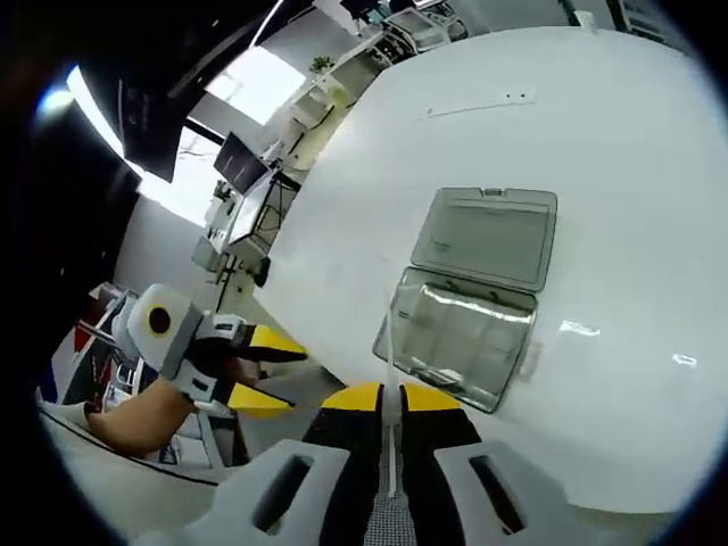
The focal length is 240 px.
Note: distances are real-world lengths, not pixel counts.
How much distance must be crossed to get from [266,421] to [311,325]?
22.4 centimetres

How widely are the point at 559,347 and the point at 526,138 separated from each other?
316 mm

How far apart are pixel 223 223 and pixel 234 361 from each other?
2555mm

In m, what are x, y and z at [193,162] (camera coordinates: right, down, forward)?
(-3.092, -1.878, 2.642)

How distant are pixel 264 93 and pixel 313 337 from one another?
16.000 feet

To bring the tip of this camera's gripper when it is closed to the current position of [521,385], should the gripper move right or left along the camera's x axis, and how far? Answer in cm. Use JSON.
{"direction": "right", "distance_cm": 13.2}

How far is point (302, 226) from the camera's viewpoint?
65.3cm

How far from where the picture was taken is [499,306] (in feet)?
0.817

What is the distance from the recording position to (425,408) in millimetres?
82

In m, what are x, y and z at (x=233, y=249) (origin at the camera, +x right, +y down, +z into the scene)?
(-1.564, -0.288, 2.140)

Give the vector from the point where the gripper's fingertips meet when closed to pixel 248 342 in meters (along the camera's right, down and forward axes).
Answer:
(-0.118, -0.003, 0.035)

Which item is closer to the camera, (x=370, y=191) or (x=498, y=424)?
(x=498, y=424)

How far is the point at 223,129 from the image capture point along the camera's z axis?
290.3cm

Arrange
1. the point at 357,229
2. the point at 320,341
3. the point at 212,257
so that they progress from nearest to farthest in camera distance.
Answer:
the point at 320,341 → the point at 357,229 → the point at 212,257

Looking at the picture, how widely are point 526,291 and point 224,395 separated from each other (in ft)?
0.886

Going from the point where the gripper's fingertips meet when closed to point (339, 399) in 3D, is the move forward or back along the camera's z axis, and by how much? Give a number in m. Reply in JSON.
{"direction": "back", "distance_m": 0.044}

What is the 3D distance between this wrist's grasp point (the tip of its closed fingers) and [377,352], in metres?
0.156

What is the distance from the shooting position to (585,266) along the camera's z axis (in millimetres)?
194

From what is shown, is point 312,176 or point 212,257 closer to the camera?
point 312,176

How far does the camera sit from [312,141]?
11.330ft

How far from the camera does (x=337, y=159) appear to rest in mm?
686

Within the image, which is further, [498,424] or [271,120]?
[271,120]

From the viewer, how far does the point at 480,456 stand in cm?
5.0

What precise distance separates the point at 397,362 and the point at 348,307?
14.3cm

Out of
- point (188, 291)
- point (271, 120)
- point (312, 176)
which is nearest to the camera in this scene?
point (312, 176)

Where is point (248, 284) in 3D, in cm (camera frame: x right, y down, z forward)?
(-187.2, 10.7, 294.7)

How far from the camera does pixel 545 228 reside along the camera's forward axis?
0.689 ft
